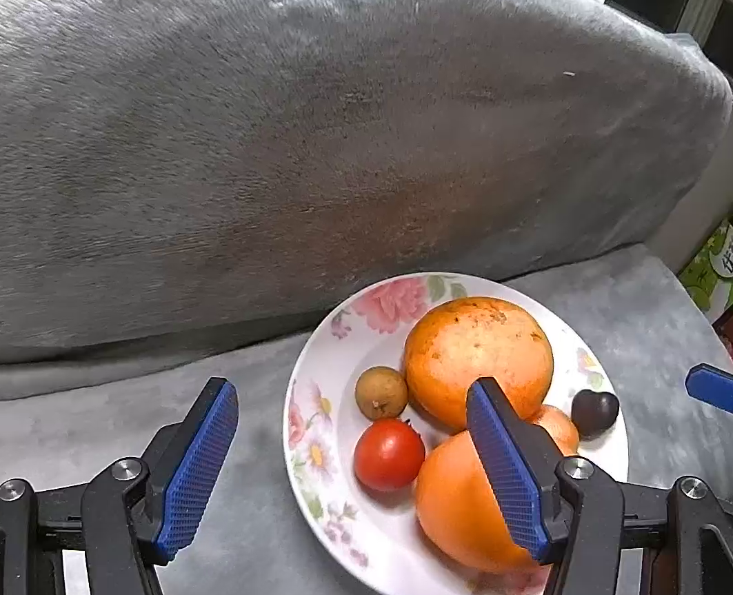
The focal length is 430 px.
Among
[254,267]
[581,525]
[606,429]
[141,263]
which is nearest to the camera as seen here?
[581,525]

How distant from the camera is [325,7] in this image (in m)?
0.102

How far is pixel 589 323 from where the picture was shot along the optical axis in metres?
0.277

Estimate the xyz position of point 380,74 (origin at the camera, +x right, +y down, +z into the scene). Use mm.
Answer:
(5, -72, 125)

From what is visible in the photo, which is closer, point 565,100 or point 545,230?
point 565,100

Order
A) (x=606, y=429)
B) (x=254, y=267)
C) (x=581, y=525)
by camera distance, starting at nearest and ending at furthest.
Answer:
(x=581, y=525) → (x=254, y=267) → (x=606, y=429)

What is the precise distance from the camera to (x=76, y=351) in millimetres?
176

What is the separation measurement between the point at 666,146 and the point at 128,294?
35.5 cm

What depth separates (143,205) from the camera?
11.9cm

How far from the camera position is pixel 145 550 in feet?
0.196

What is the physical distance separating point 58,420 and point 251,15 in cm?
20.0

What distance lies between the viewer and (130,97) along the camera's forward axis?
0.093 metres

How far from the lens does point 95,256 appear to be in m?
0.126

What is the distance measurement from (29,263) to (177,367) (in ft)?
0.334

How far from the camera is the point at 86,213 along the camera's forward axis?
0.367 feet

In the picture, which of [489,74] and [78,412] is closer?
[489,74]

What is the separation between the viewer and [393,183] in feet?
0.539

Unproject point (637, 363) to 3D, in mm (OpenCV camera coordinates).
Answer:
(198, 51, 263)

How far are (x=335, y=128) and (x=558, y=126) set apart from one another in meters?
0.124

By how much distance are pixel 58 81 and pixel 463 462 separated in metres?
0.180

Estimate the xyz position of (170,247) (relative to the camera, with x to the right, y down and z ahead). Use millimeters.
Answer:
(-69, -17, 138)

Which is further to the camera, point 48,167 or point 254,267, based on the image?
point 254,267

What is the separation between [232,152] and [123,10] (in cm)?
5.6
